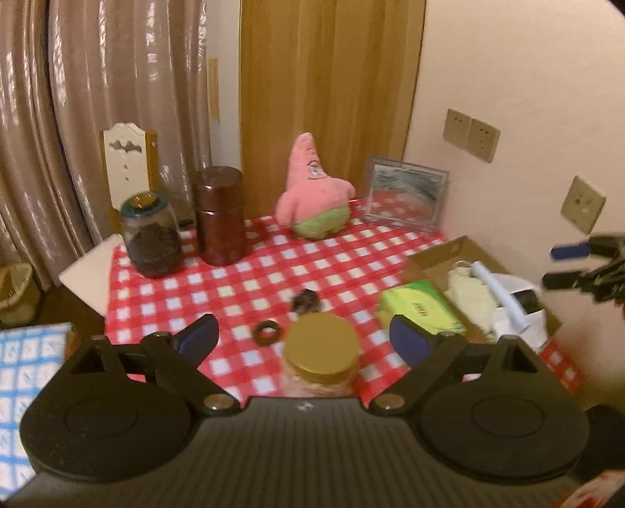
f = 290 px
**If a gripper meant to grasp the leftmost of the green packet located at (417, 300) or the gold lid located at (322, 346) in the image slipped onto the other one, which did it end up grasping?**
the green packet

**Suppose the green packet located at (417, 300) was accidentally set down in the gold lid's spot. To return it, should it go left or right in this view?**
right

